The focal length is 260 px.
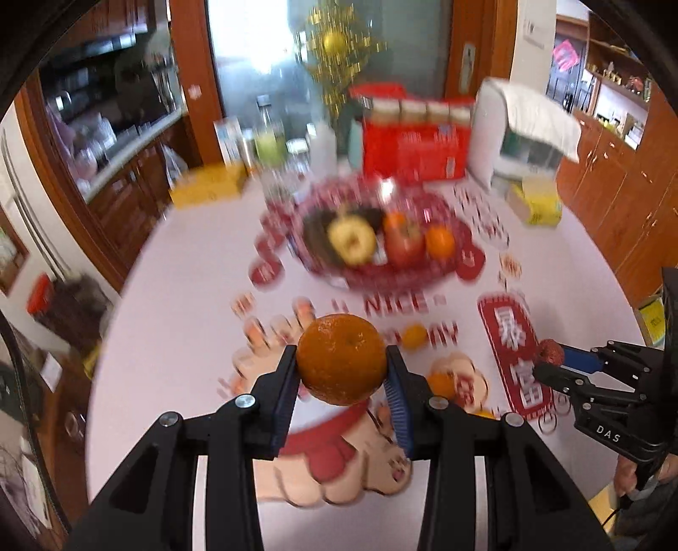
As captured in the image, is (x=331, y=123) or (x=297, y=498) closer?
(x=297, y=498)

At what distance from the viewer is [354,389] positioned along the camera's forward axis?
3.80 inches

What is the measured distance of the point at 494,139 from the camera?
44.8 centimetres

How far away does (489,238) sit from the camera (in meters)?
0.450

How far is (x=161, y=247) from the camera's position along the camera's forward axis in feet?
1.494

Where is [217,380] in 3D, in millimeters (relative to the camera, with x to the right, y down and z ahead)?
(-156, 120, 298)

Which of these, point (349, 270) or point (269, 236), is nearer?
point (349, 270)

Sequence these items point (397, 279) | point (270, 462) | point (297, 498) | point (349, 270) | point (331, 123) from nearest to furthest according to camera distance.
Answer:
point (297, 498), point (270, 462), point (397, 279), point (349, 270), point (331, 123)

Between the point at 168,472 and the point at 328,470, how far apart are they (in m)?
0.249

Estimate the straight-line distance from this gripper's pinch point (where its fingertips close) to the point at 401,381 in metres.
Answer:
0.048

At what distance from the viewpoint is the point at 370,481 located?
22.5cm

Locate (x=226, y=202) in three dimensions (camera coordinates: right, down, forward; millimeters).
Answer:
(-253, -193, 533)

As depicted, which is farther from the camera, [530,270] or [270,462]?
[530,270]

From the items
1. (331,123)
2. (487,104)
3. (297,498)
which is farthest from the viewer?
(331,123)

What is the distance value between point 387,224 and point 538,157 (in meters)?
0.487

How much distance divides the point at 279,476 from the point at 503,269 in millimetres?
469

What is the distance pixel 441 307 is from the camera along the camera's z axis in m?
0.360

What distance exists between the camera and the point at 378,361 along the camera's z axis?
0.332 feet

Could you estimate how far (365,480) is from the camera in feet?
0.742

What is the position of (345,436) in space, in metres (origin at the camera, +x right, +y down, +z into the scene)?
(0.009, 0.167, 0.259)

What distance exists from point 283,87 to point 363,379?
695 millimetres

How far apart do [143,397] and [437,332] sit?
0.431 m

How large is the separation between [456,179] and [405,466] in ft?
2.036

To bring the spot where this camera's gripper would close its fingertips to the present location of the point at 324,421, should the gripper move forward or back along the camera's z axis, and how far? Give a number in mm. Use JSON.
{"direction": "forward", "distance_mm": 140}

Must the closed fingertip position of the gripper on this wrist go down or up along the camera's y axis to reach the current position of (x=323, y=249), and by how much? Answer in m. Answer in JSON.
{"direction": "up", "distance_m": 0.087}

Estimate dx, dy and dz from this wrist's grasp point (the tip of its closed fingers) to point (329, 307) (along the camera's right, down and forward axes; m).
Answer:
(-0.011, -0.008, 0.234)

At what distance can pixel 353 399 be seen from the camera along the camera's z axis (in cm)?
9.9
